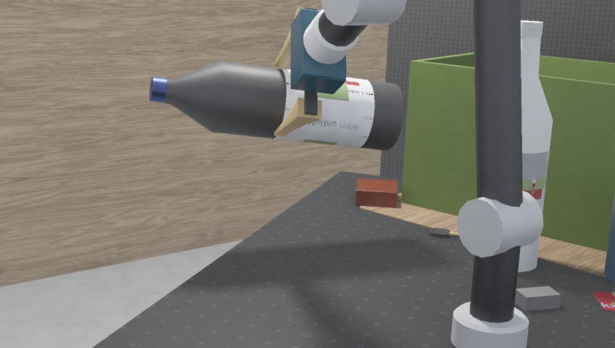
Query: I'm wondering how far the point at [95, 260] is from the key at [442, 232]. Measure in meters. Round it.
Result: 2.6
Query: What's farther from the viewpoint: the bottle at [270, 102] or the box at [376, 193]?
Result: box
Query: I'd like the distance from the camera to the point at [37, 328]. Measure in meters. Round it.
Result: 3.0
Query: Can you tell if the block at [537, 298] is more than 0.4 m away from the camera? True or false?
Result: True
Query: How far is the block at [537, 298] from the box at [376, 193], in meters? Round it.
Result: 0.4
Query: Camera distance of the key at [442, 232], in meters? Round it.
Result: 1.2
Query: the point at [591, 75] or the point at [486, 248] nearer to camera
Result: point at [486, 248]
Query: Which is at less depth: the point at [545, 154] or the point at [95, 260]?
Result: point at [545, 154]
